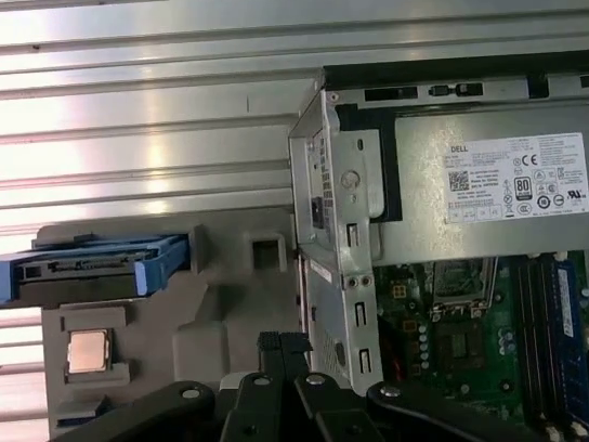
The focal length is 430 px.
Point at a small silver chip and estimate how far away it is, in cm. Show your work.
Location: (88, 349)
Opposite edges: (89, 330), (89, 372)
Size in the image = 372 - 330 = 42 px
Real size ≈ 3.3 cm
Distance = focal length · real size / size in the image = 430 · 3.3 / 42 = 33.8 cm
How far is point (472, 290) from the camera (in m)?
0.35
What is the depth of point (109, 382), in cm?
35.2
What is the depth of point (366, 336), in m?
0.20
